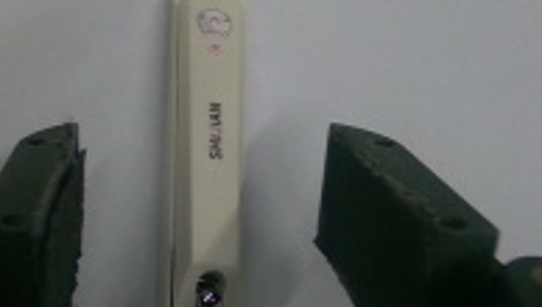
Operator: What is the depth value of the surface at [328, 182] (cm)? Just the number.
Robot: 9.8
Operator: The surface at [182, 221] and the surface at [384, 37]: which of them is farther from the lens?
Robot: surface at [384, 37]
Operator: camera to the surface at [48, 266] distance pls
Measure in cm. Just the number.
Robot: 7.0
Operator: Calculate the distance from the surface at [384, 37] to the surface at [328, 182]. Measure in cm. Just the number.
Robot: 6.0
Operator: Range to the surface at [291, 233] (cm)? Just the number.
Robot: 12.3
